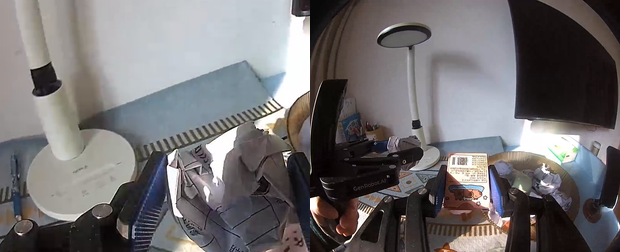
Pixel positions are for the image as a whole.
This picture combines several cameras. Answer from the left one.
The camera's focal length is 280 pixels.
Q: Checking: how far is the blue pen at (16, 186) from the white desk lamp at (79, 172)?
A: 10.2 cm
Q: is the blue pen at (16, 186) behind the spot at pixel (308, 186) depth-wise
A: yep
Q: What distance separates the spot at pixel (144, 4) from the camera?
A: 37.4 cm
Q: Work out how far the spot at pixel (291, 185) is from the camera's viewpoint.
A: 9.9 cm
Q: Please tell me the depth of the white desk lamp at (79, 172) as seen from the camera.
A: 35.3 cm
